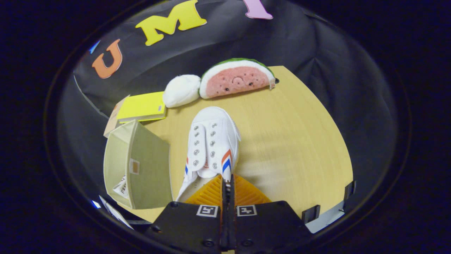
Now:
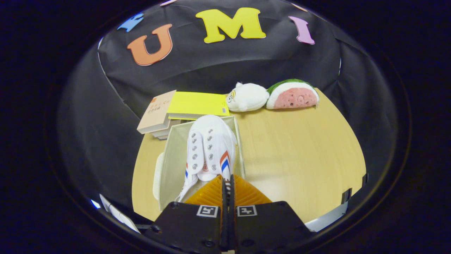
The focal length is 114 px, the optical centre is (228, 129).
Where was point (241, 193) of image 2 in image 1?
on the gripper
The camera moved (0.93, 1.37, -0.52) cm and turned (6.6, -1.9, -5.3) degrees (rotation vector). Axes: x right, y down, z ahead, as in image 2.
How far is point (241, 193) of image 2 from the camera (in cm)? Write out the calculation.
Match in image 1: it moves with the camera, so can't triangulate
Estimated depth ≈ 9.2 cm
